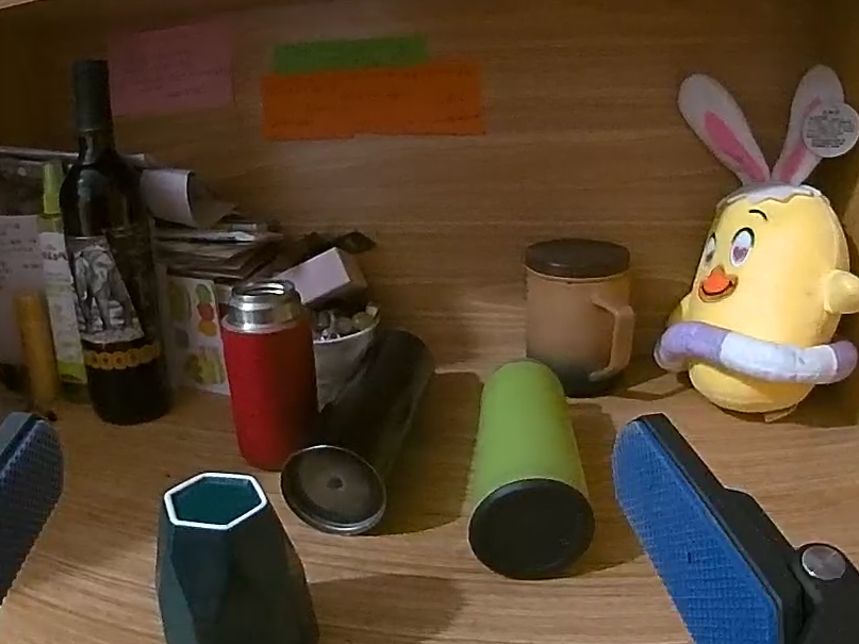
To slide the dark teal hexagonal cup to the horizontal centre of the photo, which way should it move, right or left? right
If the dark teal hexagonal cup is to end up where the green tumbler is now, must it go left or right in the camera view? right
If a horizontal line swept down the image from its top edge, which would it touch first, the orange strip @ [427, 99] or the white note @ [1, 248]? the orange strip
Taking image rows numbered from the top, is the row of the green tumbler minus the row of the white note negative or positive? positive
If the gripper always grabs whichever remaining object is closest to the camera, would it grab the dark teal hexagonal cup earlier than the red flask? yes
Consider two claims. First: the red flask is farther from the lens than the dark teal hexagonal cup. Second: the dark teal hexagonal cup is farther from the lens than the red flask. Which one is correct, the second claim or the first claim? the first claim
